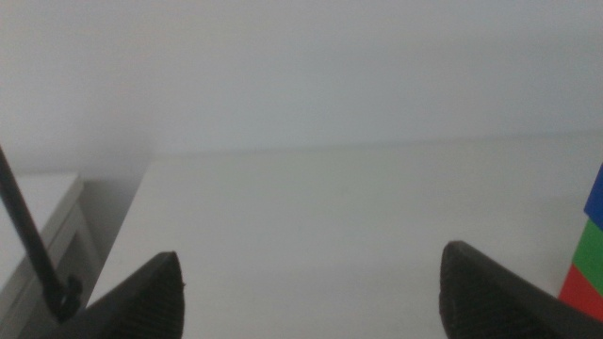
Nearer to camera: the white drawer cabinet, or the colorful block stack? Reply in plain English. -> Going with the colorful block stack.
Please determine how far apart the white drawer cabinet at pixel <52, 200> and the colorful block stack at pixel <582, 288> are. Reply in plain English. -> Close to 634 millimetres.
